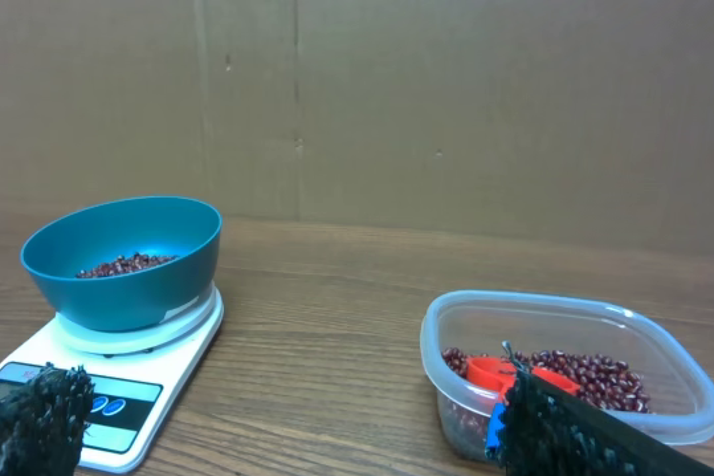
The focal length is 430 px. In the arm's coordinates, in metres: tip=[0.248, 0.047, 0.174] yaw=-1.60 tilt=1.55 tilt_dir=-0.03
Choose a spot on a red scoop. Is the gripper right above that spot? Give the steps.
Red scoop: at (492, 373)
Going straight down, the gripper lands: below the image
Gap right in the image ~ 0.121 m
Gap up in the image ~ 0.142 m
Image right, in the arm's axes = (cos(yaw), sin(yaw)) = (cos(-1.60), sin(-1.60)) = (-0.029, -1.000)
Image up, in the arm's axes = (-sin(yaw), cos(yaw)) = (1.000, -0.029)
Move = gap right * image right + gap up * image up = 0.121 * (-0.029, -1.000) + 0.142 * (1.000, -0.029) = (0.138, -0.125) m
Goal = tip + move = (0.248, 0.047) + (0.138, -0.125) = (0.386, -0.078) m
Distance to move = sqrt(0.138**2 + (-0.125)**2) = 0.186 m
Lined up (within 0.02 m)? 0.186 >= 0.02, so no
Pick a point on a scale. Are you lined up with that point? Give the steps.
Scale: at (141, 362)
Going straight down, the gripper lands: below the image
Gap right in the image ~ -0.132 m
Gap up in the image ~ 0.192 m
Image right, in the arm's axes = (cos(yaw), sin(yaw)) = (cos(-1.60), sin(-1.60)) = (-0.029, -1.000)
Image up, in the arm's axes = (-sin(yaw), cos(yaw)) = (1.000, -0.029)
Move = gap right * image right + gap up * image up = -0.132 * (-0.029, -1.000) + 0.192 * (1.000, -0.029) = (0.196, 0.126) m
Goal = tip + move = (0.248, 0.047) + (0.196, 0.126) = (0.444, 0.173) m
Distance to move = sqrt(0.196**2 + 0.126**2) = 0.233 m
Lined up (within 0.02 m)? 0.233 >= 0.02, so no
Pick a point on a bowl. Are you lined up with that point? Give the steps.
Bowl: at (155, 226)
Going straight down, the gripper lands: below the image
Gap right in the image ~ -0.159 m
Gap up in the image ~ 0.344 m
Image right, in the arm's axes = (cos(yaw), sin(yaw)) = (cos(-1.60), sin(-1.60)) = (-0.029, -1.000)
Image up, in the arm's axes = (-sin(yaw), cos(yaw)) = (1.000, -0.029)
Move = gap right * image right + gap up * image up = -0.159 * (-0.029, -1.000) + 0.344 * (1.000, -0.029) = (0.349, 0.149) m
Goal = tip + move = (0.248, 0.047) + (0.349, 0.149) = (0.597, 0.196) m
Distance to move = sqrt(0.349**2 + 0.149**2) = 0.379 m
Lined up (within 0.02 m)? 0.379 >= 0.02, so no
